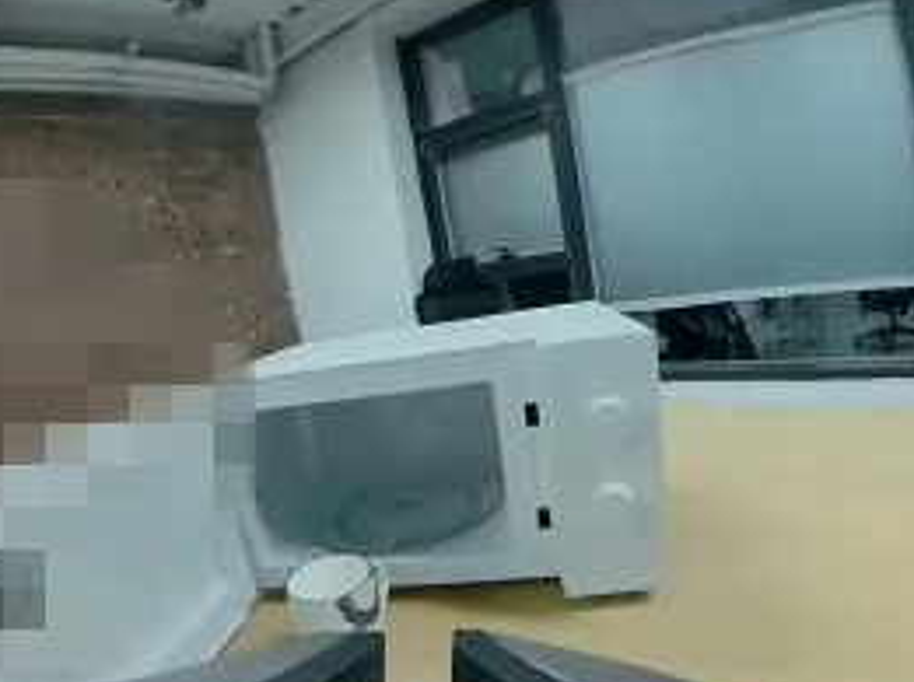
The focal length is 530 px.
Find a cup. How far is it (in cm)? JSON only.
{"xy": [341, 596], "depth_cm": 40.3}
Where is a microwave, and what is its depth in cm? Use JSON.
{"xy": [481, 452], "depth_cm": 73.8}
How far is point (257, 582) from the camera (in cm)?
54.7
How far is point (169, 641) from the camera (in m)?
0.409
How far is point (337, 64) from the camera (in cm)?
301.8
